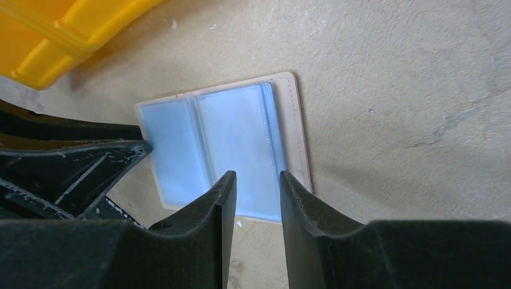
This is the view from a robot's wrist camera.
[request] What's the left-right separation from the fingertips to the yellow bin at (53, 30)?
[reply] 5.9 inches left
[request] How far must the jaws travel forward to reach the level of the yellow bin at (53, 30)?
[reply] 4.2 inches
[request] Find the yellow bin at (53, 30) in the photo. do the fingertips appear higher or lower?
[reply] lower
